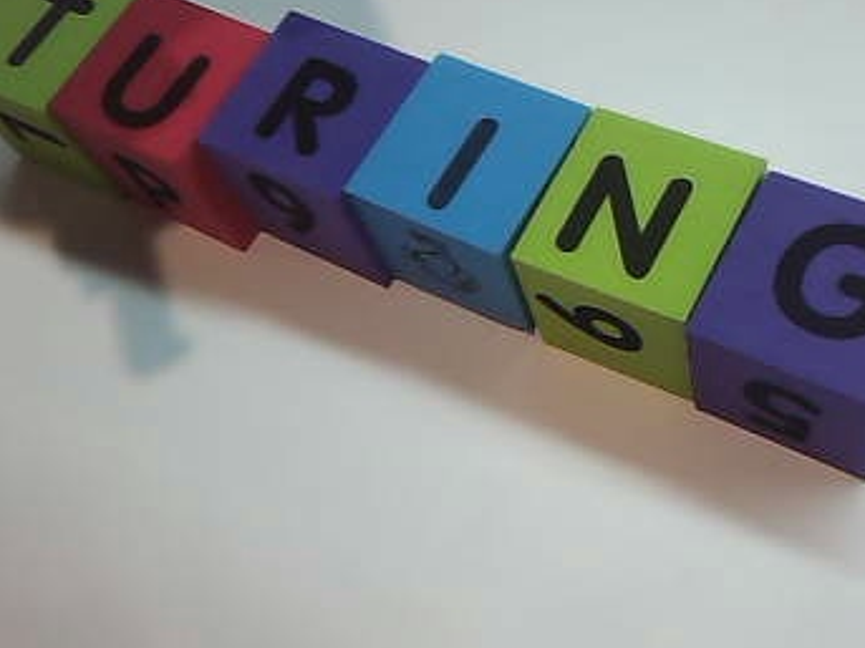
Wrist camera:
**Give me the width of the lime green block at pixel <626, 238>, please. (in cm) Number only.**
4.8

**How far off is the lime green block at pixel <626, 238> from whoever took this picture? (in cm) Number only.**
29.0

